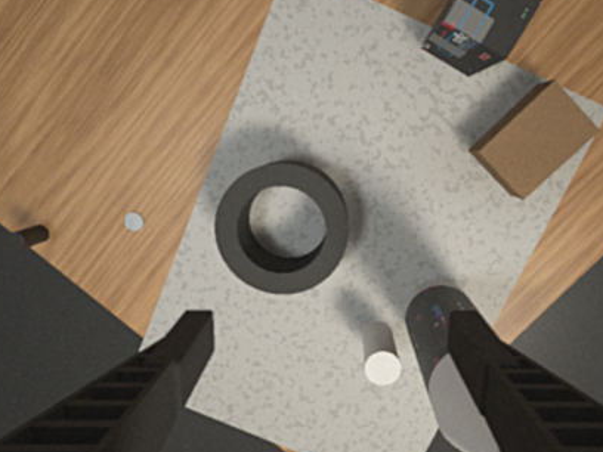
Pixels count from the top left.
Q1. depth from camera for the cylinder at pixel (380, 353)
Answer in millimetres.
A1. 352 millimetres

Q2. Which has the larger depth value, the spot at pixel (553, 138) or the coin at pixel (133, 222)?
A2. The coin at pixel (133, 222)

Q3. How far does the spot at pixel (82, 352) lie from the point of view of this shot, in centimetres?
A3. 116.4 centimetres

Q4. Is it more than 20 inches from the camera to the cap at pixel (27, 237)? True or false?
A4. False

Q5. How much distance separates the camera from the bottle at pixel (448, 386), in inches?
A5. 10.0 inches

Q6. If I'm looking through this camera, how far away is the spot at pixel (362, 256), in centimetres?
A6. 39.6 centimetres

